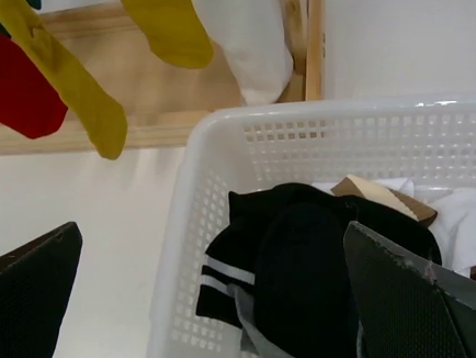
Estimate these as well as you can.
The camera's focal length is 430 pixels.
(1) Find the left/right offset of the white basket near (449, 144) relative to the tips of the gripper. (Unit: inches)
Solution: right by 8.3 in
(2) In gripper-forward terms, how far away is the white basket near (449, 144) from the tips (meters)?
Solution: 0.185 m
